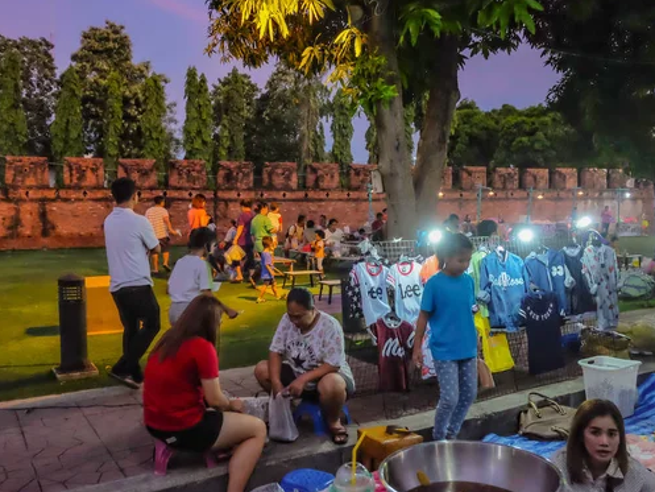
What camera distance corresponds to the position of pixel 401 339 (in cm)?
635

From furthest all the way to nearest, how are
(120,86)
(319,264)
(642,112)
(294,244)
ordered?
(120,86) > (294,244) > (319,264) > (642,112)

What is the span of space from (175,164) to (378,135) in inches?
761

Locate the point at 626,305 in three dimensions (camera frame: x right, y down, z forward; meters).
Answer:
(5.80, 1.15, 12.31)

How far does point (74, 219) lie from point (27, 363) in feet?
62.1

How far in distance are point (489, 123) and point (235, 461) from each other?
42.8 meters

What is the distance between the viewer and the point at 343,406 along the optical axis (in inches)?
213

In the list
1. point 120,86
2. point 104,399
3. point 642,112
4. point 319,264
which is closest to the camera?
point 104,399

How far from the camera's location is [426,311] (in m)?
4.92

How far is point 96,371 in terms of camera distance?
22.7ft

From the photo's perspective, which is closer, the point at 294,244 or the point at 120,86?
the point at 294,244

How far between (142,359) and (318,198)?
20418mm

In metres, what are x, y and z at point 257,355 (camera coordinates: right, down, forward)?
(-0.91, 1.42, 8.18)

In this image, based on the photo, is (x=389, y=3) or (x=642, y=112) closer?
(x=389, y=3)

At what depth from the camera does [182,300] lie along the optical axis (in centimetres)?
642

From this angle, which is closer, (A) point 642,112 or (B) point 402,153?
(B) point 402,153

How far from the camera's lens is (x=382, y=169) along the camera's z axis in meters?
8.00

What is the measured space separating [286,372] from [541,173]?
31.4 metres

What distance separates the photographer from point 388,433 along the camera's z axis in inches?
187

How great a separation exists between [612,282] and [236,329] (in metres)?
5.39

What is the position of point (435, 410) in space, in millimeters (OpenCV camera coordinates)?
(933, 1424, 5461)

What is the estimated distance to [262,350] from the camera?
27.8ft

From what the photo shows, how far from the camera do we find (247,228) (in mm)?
14445
